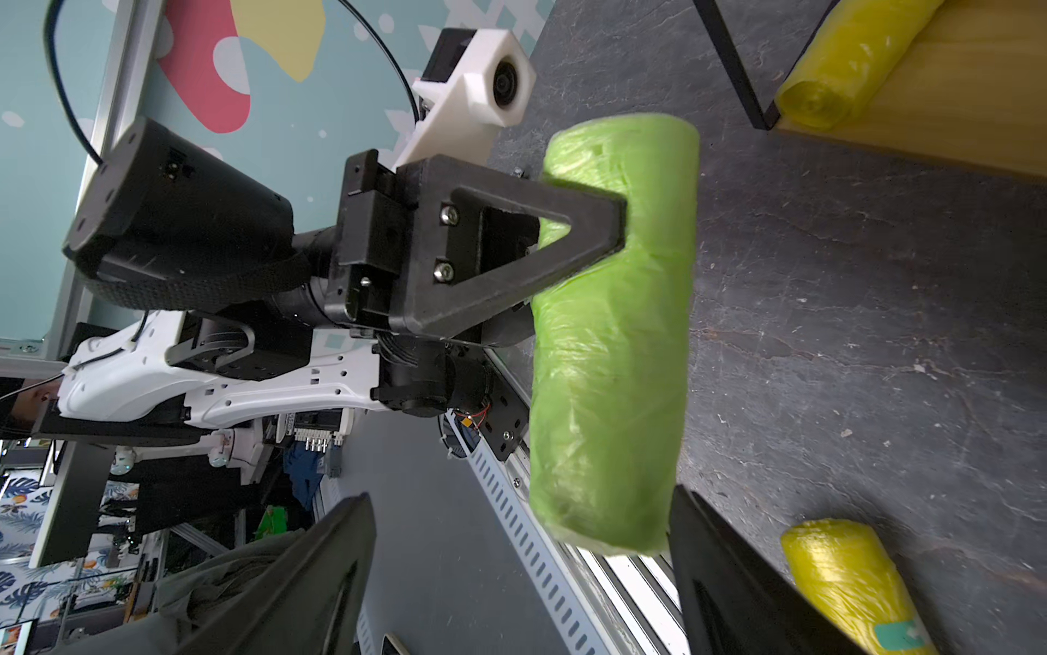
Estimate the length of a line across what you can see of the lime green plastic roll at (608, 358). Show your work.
Actual size ≈ 13.0 cm
Endpoints: (597, 551), (623, 116)
Size in the image = √((623 - 597)² + (551 - 116)²) = 436 px
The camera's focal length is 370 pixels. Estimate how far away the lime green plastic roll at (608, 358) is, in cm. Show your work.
Distance from the camera = focal length × actual size / size in the image = 370 × 13.0 / 436 = 11.0 cm
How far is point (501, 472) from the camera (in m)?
0.449
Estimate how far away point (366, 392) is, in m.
0.388
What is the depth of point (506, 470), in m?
0.444
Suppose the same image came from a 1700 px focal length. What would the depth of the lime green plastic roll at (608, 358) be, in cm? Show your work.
Distance from the camera = focal length × actual size / size in the image = 1700 × 13.0 / 436 = 50.7 cm
